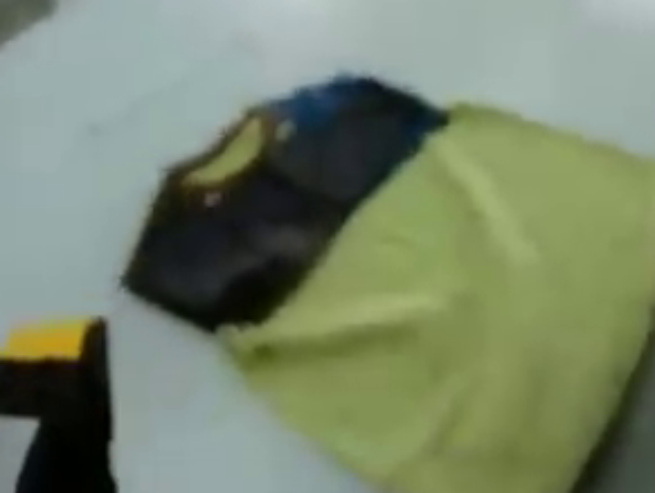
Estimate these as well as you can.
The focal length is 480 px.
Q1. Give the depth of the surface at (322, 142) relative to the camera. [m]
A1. 0.453 metres

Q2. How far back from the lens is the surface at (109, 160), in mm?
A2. 503 millimetres

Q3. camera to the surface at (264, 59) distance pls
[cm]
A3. 57.9 centimetres

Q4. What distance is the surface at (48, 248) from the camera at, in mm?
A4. 433 millimetres

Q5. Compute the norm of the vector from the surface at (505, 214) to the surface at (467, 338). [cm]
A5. 11.3 centimetres

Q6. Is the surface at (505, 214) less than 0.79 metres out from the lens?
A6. Yep

